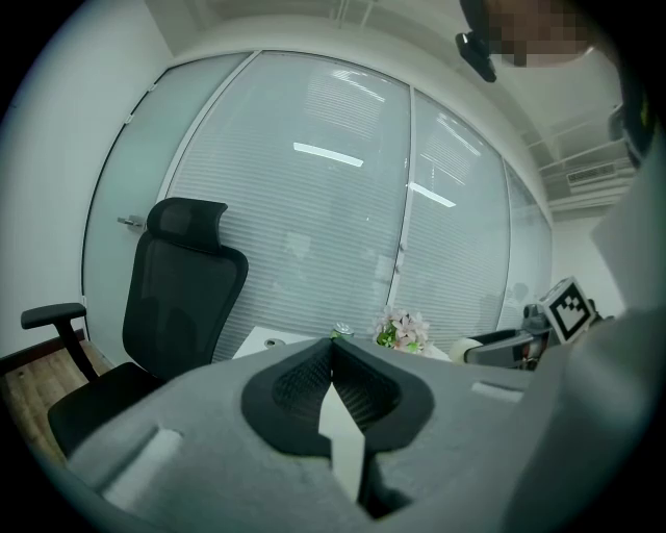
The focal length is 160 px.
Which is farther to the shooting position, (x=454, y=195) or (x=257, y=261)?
(x=454, y=195)

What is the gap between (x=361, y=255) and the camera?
63.3 cm

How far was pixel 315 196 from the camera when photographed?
1.950ft

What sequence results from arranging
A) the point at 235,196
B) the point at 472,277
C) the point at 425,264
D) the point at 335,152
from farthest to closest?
the point at 472,277, the point at 425,264, the point at 335,152, the point at 235,196

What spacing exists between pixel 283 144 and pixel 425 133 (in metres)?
0.80

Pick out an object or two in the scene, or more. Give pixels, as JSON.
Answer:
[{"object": "black office chair", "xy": [178, 296]}]

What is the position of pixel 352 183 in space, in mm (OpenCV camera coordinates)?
(77, -338, 618)

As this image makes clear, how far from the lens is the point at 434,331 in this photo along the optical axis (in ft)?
2.34

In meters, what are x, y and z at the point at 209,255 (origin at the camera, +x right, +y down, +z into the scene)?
(-0.394, -0.026, 0.422)

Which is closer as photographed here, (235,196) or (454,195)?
(235,196)

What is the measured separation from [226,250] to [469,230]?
1183 mm

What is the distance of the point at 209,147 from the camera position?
0.50m

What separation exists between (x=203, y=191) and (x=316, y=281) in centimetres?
61.3

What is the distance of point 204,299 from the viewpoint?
390mm

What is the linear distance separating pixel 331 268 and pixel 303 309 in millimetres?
199

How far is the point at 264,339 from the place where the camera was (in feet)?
1.44

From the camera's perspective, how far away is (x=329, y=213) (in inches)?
23.87

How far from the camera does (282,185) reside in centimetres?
56.9
